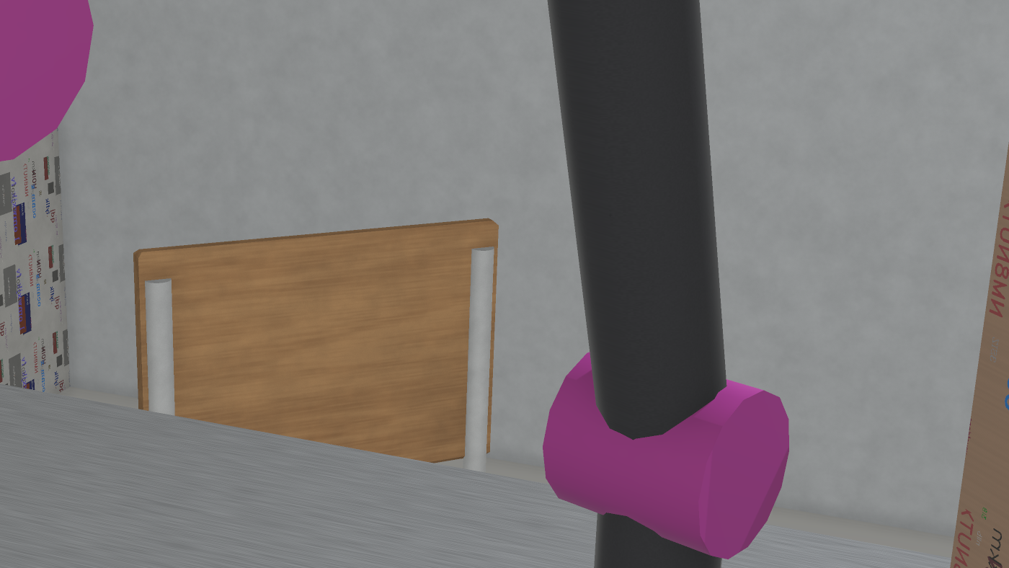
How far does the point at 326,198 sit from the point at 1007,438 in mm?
2659

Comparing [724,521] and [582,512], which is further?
[582,512]

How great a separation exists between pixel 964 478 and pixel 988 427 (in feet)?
0.093

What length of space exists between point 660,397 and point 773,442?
2.20 inches

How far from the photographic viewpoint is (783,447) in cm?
54.9

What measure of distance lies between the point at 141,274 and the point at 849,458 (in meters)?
1.770

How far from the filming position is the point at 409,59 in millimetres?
3049

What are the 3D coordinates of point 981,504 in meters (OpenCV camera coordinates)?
(0.194, 0.090, 0.623)

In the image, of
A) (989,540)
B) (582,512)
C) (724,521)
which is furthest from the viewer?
(582,512)

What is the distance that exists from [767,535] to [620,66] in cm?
42.7

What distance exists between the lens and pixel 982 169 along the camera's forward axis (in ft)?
9.042

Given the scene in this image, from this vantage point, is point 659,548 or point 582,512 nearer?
point 659,548

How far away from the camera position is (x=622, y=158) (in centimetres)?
47.1

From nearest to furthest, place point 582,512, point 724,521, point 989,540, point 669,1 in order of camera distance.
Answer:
point 669,1, point 724,521, point 989,540, point 582,512

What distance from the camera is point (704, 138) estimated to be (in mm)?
481

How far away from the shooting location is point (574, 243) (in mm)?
3043

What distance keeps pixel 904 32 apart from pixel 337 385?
4.782 feet

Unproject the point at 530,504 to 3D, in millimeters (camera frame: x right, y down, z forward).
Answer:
(14, 122, 843)

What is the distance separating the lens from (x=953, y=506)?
2941 mm

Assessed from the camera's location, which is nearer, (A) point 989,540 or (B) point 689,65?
(B) point 689,65

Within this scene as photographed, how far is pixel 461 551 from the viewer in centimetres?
78.6

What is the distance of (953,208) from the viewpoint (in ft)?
9.155

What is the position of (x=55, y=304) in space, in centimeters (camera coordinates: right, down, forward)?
(-100.8, 4.6, 343.0)
